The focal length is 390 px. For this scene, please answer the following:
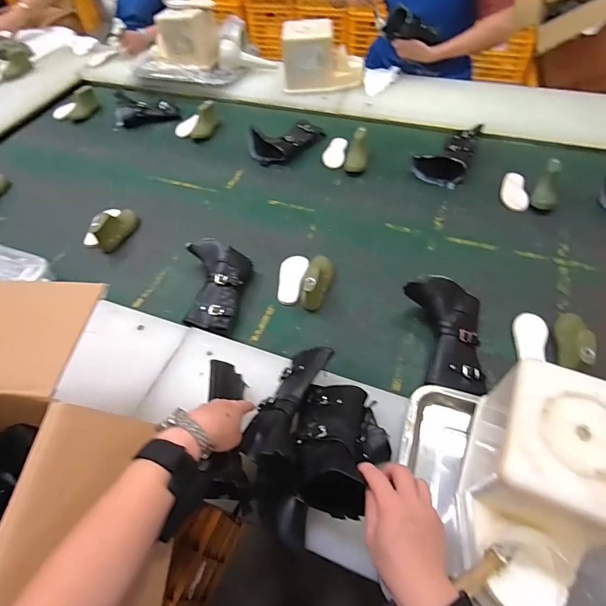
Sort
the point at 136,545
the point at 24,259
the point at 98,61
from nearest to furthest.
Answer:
the point at 136,545
the point at 24,259
the point at 98,61

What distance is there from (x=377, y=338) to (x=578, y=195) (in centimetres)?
62.1

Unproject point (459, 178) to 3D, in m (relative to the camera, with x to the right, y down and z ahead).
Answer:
(0.395, -0.315, 1.005)

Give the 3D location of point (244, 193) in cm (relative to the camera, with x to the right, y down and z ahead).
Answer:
(-15.5, -28.8, 103.4)

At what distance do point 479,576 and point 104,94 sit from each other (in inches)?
62.31

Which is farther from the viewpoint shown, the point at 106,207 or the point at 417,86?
the point at 417,86

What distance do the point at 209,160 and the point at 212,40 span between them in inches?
20.52

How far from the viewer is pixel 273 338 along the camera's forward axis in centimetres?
75.4

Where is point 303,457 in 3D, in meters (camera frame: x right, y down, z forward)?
(0.000, 0.181, 0.459)

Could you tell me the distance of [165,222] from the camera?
979 mm

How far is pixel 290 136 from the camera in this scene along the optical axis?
1120 mm

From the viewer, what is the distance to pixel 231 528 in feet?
3.579

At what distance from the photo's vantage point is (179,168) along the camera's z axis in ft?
3.676

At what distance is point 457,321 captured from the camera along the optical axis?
68.3 cm

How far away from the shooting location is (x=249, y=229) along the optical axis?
94.7 cm

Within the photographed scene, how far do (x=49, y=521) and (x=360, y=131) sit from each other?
102.8cm

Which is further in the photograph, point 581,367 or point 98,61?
point 98,61

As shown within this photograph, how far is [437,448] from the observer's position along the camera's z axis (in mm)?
558

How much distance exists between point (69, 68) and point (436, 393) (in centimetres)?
171.9

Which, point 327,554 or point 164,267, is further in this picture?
point 164,267

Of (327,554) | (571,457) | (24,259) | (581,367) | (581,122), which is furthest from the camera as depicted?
(581,122)

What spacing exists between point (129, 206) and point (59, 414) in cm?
75.9

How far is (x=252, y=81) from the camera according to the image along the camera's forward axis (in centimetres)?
128.9
